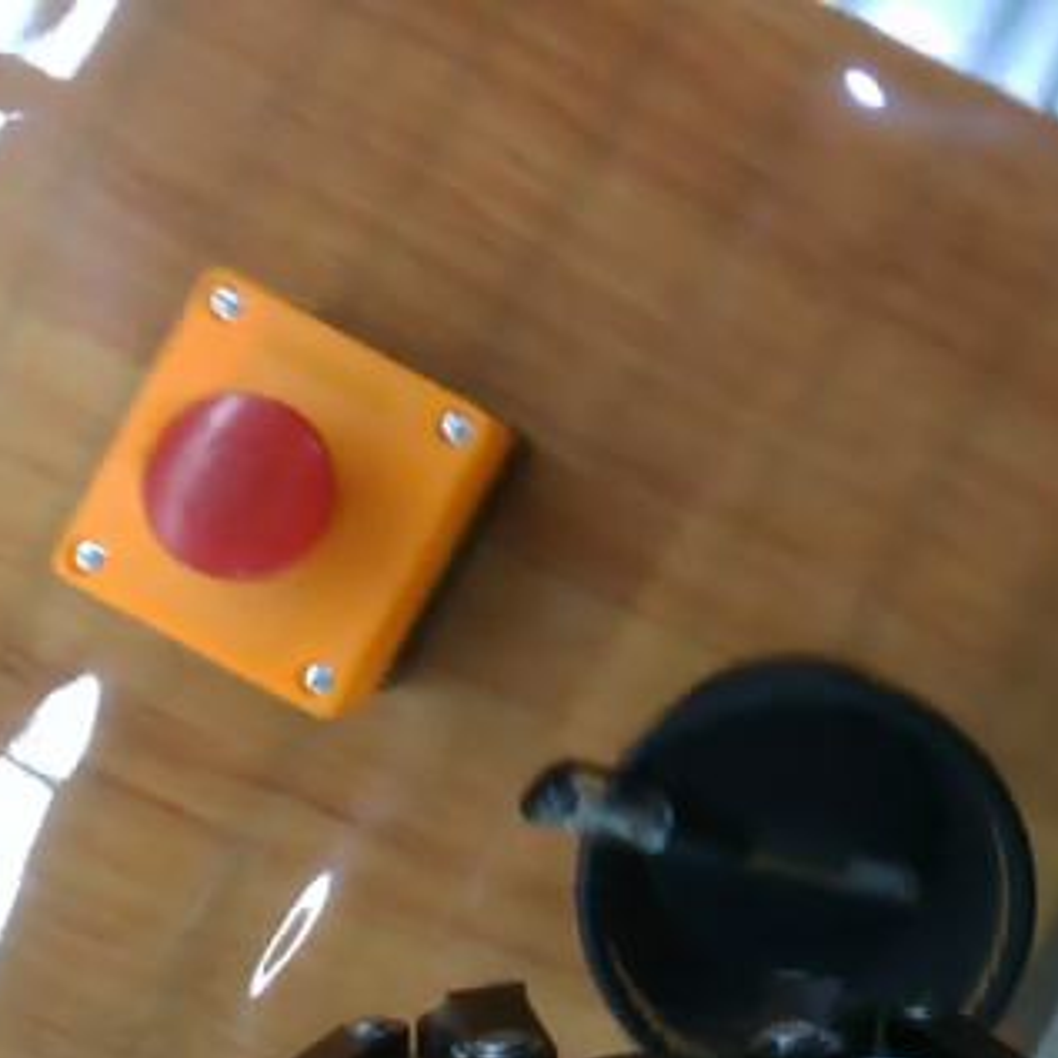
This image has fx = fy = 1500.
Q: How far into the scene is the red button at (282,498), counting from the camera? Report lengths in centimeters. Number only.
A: 30.8
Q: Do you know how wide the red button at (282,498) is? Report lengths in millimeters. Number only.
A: 39
